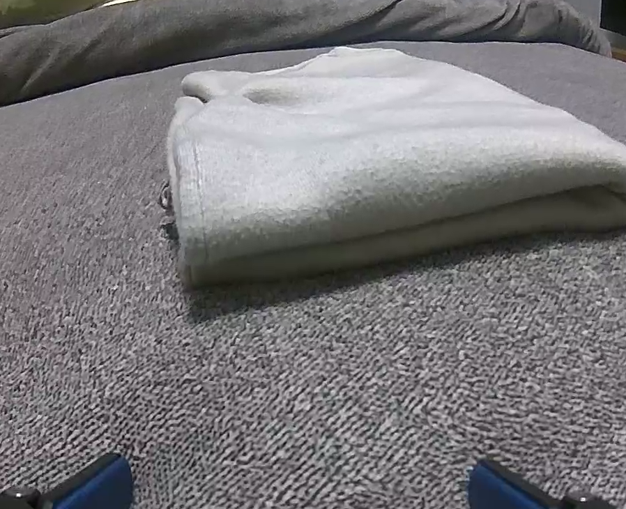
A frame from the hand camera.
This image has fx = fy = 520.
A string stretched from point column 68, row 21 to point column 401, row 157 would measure 734 millimetres.
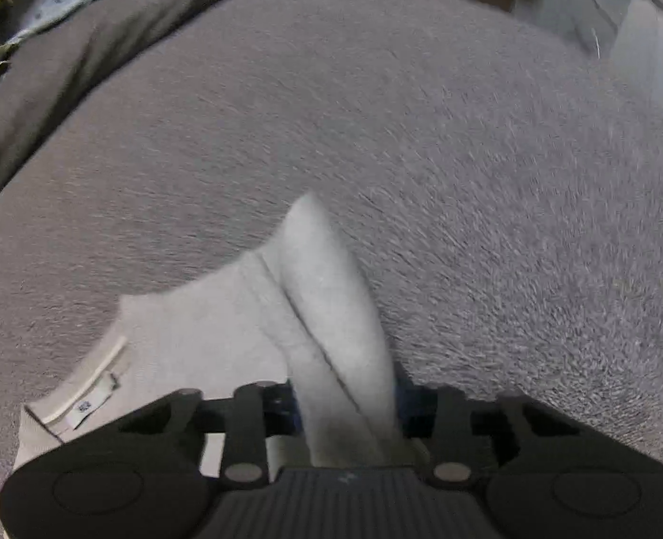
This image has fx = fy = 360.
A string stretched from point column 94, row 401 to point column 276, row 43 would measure 410 millimetres.
